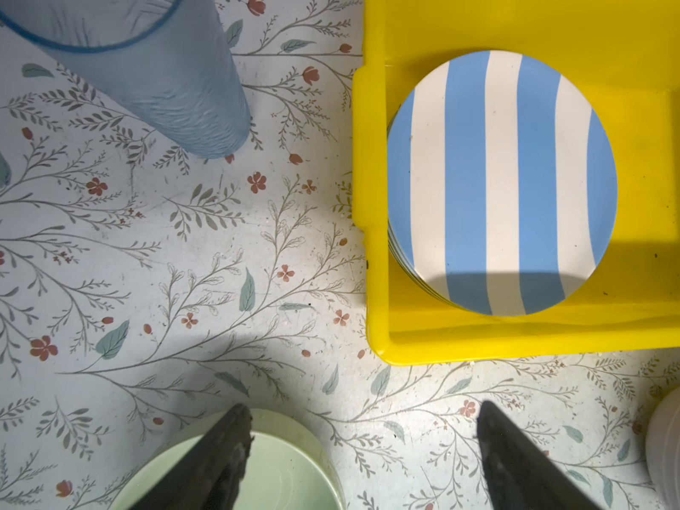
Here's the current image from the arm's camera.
Could you tell me how far apart the blue tumbler located at (x=152, y=66) and the spot at pixel (x=309, y=404) really are? Between the blue tumbler located at (x=152, y=66) and the spot at pixel (x=309, y=404), the distance is 0.244 m.
Which has more distance from the camera: the blue tumbler located at (x=152, y=66) or the spot at pixel (x=332, y=296)? Ranking the spot at pixel (x=332, y=296) and the blue tumbler located at (x=152, y=66) by depth, the farther comes out as the spot at pixel (x=332, y=296).
What's the z-distance of the spot at pixel (x=647, y=202) from the camera? Along the camera's viewing axis, the spot at pixel (x=647, y=202) is 0.280 m out.
The spot at pixel (x=309, y=404) — depth? In this image, the depth of the spot at pixel (x=309, y=404) is roughly 0.257 m.
how far away is the spot at pixel (x=332, y=296) from the spot at pixel (x=423, y=465) The actual distance between the spot at pixel (x=423, y=465) and the spot at pixel (x=332, y=296) is close to 0.169 m.
Roughly how far is the spot at pixel (x=647, y=202) from the spot at pixel (x=230, y=226) in the actual scene? The direct distance between the spot at pixel (x=647, y=202) and the spot at pixel (x=230, y=226) works out to 0.422 m.
